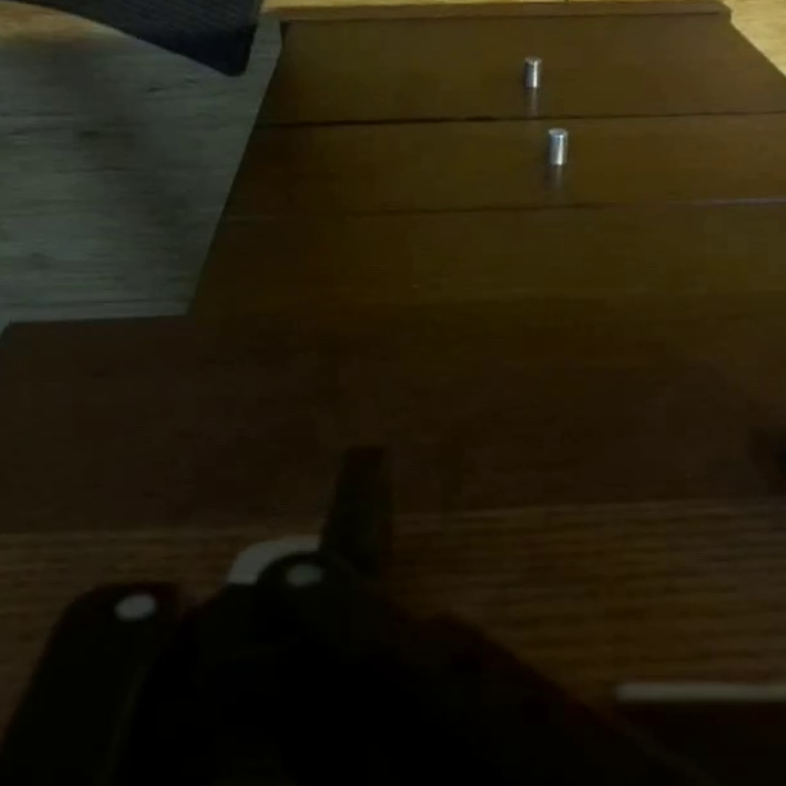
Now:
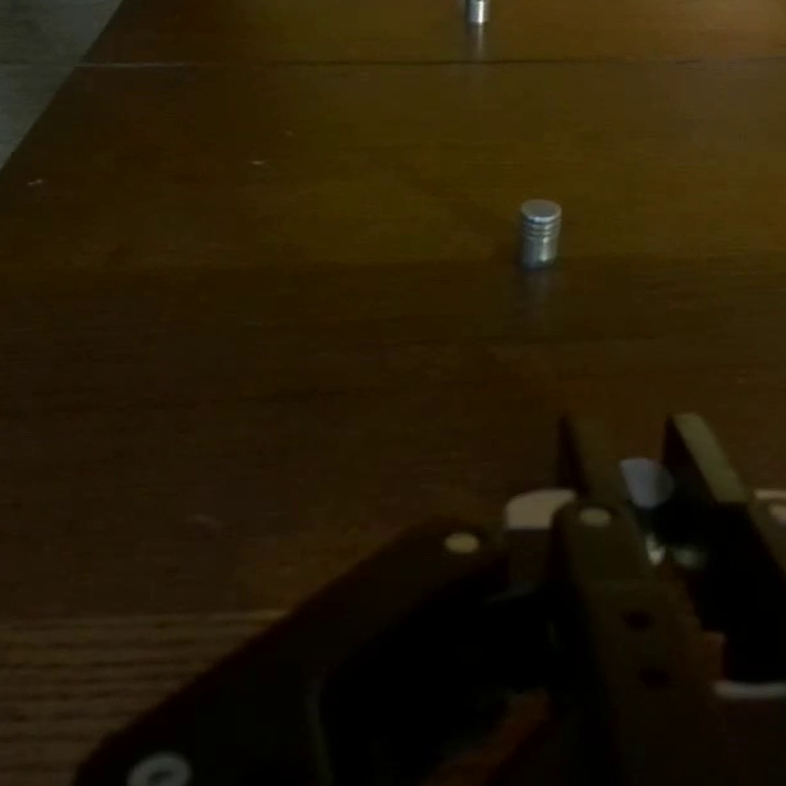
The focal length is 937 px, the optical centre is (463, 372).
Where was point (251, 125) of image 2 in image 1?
[380, 277]
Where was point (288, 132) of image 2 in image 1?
[413, 283]
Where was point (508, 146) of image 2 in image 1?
[600, 294]
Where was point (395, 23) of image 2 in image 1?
[485, 166]
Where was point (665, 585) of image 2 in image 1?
on the gripper
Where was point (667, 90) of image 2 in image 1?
[729, 232]
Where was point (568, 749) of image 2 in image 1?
on the gripper
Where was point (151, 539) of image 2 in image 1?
hidden
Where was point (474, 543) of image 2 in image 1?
on the gripper
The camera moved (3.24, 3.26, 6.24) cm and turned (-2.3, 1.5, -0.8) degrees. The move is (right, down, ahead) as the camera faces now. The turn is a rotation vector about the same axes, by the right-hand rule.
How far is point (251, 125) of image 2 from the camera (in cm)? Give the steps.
In image 1: (380, 277)
Lens distortion: small
Corrected for the turn = (380, 277) rotated by (2.3, -1.5, 0.8) degrees = (356, 237)
Disparity in y = 237 - 125 = 112 px
Pixels from centre = 237 - 372 = -135 px
Depth = (focal length × move down - pixels from centre × move ahead) / disparity = (937 × 3.26 - (-135) × 6.24) / 112 = (3054.62 - (-842.4)) / 112 = 3897.02 / 112 = 34.8 cm
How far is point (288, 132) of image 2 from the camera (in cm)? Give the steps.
In image 1: (413, 283)
Lens distortion: small
Corrected for the turn = (413, 283) rotated by (2.3, -1.5, 0.8) degrees = (390, 244)
Disparity in y = 244 - 132 = 112 px
Pixels from centre = 244 - 372 = -128 px
Depth = (focal length × move down - pixels from centre × move ahead) / disparity = (937 × 3.26 - (-128) × 6.24) / 112 = (3054.62 - (-798.72)) / 112 = 3853.34 / 112 = 34.4 cm
